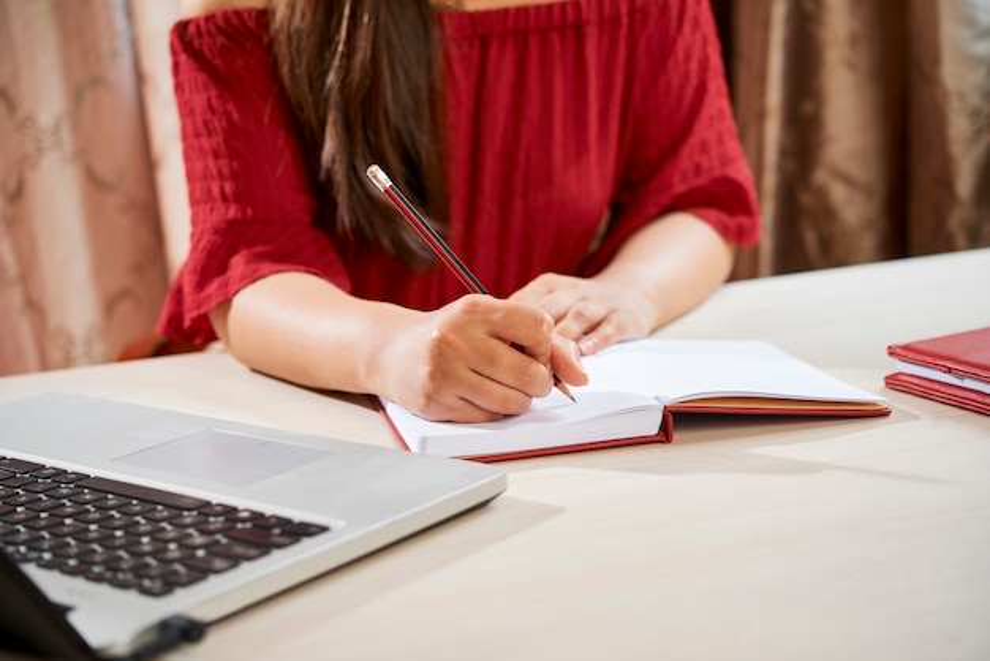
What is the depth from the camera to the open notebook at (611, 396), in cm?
75.3
